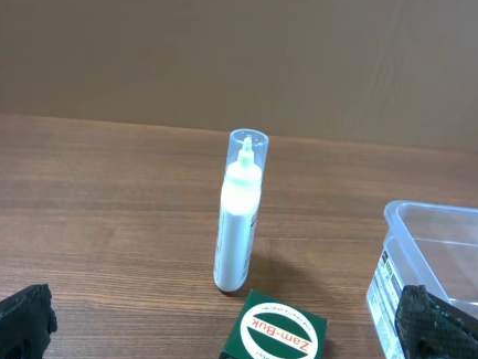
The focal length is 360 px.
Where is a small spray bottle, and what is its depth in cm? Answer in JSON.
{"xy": [246, 152], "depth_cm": 27.1}
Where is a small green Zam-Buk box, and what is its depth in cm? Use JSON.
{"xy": [276, 339], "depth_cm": 25.4}
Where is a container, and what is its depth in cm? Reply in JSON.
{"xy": [460, 251], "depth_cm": 30.8}
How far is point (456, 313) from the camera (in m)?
0.075
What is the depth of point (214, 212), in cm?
42.3
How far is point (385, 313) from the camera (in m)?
0.282
